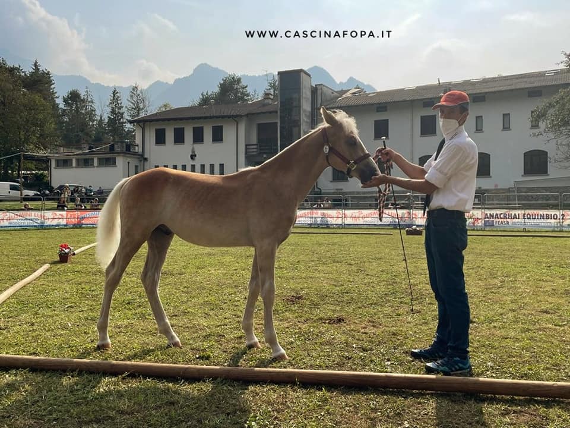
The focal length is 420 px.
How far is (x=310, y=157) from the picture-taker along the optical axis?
4691mm

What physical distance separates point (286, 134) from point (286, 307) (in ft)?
120

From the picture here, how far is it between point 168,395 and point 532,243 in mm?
13875

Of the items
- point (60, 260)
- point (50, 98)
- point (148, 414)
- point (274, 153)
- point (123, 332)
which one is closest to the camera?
point (148, 414)

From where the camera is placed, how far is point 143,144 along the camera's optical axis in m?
47.7

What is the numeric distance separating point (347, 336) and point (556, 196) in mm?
31893

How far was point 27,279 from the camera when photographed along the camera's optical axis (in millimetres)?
7703

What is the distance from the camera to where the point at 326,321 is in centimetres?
561

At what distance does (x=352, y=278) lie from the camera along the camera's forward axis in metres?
8.32

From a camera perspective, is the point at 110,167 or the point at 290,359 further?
the point at 110,167

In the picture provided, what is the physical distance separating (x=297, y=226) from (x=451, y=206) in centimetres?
1866

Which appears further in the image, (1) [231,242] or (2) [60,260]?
(2) [60,260]

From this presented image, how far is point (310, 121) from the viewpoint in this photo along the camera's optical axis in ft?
140

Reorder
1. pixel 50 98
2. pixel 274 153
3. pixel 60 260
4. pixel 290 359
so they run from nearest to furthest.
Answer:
pixel 290 359 < pixel 60 260 < pixel 274 153 < pixel 50 98

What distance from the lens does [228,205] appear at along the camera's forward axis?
15.1 feet

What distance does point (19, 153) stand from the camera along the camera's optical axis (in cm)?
4781

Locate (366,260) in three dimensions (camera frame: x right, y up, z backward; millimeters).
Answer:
(2044, -1167, -10516)

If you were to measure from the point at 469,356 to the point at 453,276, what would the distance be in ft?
2.87

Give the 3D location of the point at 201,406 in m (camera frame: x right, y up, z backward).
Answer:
(-0.67, -1.54, -3.35)

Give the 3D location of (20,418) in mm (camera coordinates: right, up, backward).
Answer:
(-1995, -1538, -3168)

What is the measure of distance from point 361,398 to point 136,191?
3.21 meters

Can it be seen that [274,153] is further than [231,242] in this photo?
Yes

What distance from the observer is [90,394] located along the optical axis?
353 centimetres
